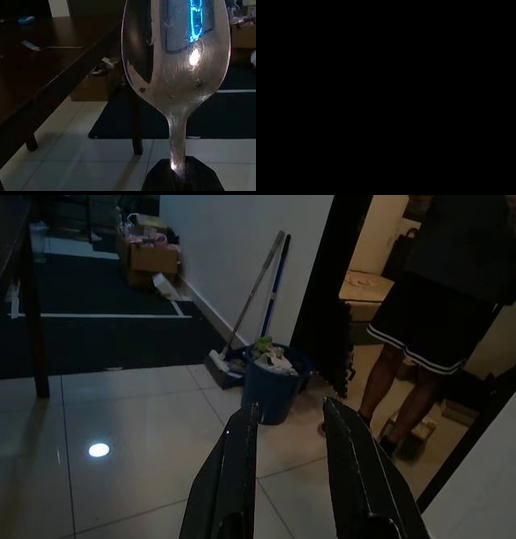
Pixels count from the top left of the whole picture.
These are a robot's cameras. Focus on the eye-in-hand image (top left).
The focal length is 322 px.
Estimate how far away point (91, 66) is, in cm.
96.1
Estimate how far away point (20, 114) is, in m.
0.62
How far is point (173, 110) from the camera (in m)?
0.12
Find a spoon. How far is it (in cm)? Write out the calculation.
Pixel: (176, 19)
Edge pixels: (123, 58), (229, 58)
Span in pixels = 229 - 123 = 106 px
Real span ≈ 4.0 cm
Distance from the camera = focal length * real span / span in pixels = 322 * 4.0 / 106 = 12.2 cm
